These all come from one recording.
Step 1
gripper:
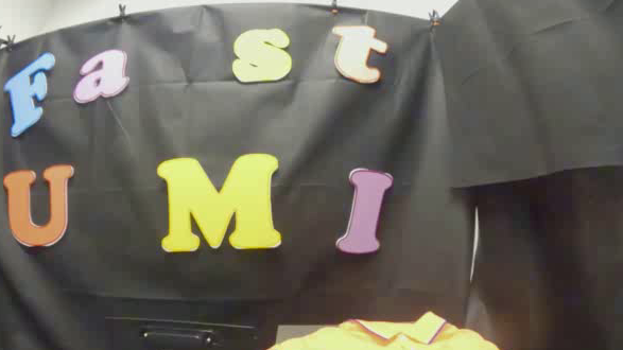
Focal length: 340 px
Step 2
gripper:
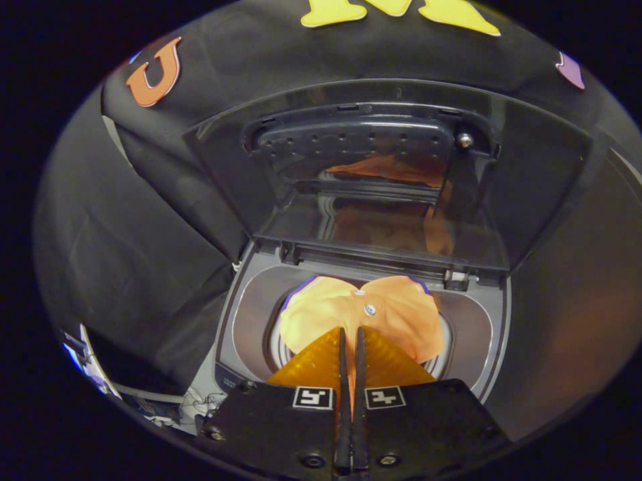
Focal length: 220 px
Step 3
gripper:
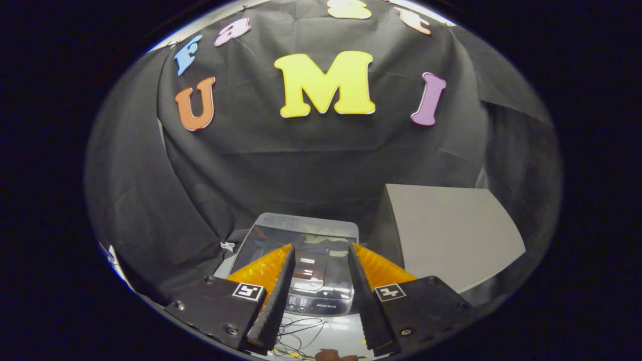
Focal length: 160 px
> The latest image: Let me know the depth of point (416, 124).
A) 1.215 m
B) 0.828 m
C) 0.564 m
C)
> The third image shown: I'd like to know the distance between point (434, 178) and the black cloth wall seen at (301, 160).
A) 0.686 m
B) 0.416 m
A)
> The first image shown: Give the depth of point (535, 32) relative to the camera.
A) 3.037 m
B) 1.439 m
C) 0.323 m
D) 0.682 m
D)
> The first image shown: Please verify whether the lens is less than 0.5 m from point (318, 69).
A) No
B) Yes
A)
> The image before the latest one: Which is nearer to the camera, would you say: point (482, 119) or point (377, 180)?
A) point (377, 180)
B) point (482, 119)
B)
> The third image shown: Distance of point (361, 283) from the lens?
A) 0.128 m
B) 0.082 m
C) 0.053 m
B)
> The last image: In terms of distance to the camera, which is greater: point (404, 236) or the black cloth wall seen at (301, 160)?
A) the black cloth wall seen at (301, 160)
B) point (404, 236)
A)
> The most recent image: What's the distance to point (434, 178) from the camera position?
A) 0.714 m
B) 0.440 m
A)
